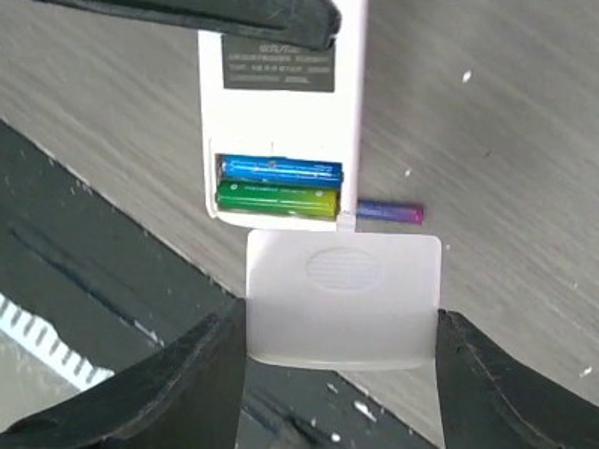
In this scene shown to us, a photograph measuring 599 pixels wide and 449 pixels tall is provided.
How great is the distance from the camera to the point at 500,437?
0.074 m

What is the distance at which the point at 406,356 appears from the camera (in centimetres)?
14.3

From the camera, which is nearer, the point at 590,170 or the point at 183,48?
the point at 590,170

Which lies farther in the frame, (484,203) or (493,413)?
(484,203)

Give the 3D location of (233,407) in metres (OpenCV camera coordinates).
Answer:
(-0.013, 0.038, 0.121)

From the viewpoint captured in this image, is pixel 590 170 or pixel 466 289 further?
pixel 466 289

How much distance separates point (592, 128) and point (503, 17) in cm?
7.7

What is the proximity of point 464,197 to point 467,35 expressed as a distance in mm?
89

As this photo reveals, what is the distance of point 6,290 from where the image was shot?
418 mm

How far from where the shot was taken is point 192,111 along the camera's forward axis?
0.364m

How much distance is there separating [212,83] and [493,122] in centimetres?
18.3

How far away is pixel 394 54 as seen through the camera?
327 millimetres

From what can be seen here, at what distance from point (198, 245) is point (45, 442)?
1.044ft

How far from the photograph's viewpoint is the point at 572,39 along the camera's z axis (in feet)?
0.991

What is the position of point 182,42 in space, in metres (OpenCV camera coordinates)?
(-0.069, -0.107, 0.358)

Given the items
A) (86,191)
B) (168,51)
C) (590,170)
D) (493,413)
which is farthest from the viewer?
(86,191)

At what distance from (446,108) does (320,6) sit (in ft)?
0.555

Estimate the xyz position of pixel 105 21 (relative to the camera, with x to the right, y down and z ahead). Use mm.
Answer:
(-116, -122, 369)

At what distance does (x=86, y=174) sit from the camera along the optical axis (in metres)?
0.390

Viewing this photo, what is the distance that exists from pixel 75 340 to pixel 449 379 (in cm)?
35.3

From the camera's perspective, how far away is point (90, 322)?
1.331 feet

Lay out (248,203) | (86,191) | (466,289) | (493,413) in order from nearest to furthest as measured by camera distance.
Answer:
(493,413) < (248,203) < (466,289) < (86,191)

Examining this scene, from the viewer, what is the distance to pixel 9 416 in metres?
0.437
